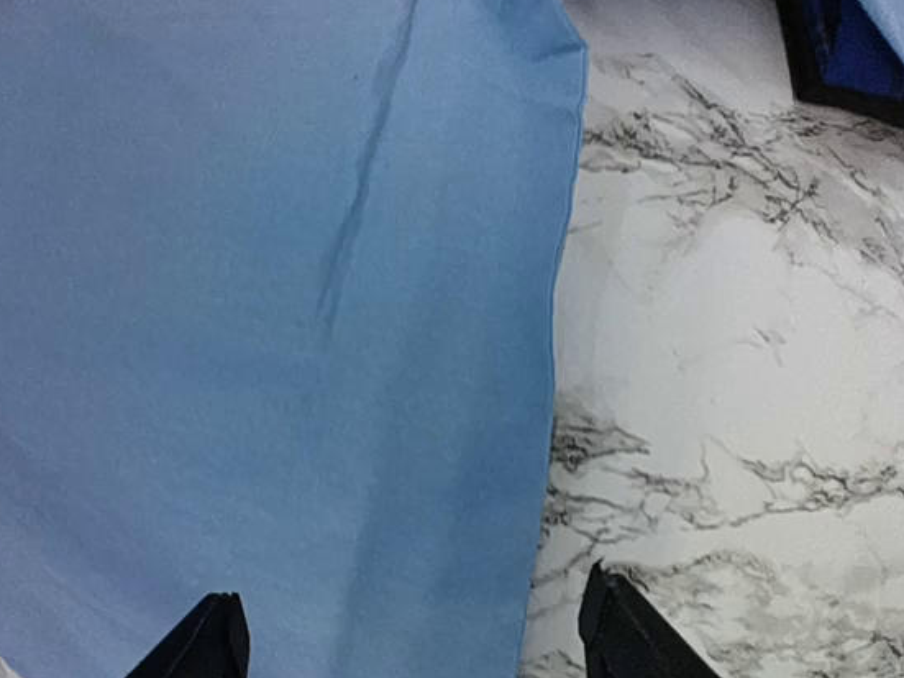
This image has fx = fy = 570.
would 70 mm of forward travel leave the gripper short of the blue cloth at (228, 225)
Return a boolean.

true

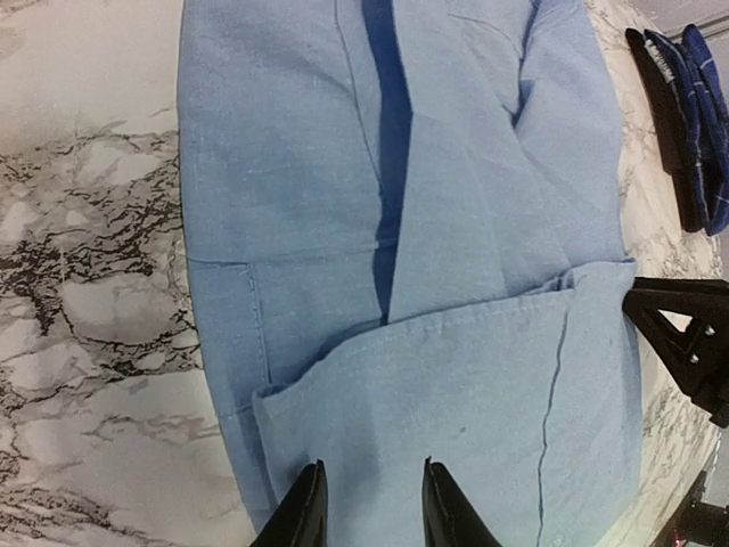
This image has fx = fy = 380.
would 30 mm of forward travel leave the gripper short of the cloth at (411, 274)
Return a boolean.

true

